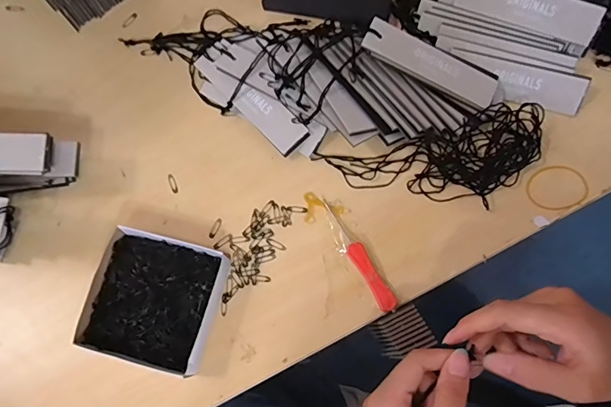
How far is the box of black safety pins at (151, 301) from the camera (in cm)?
35.8
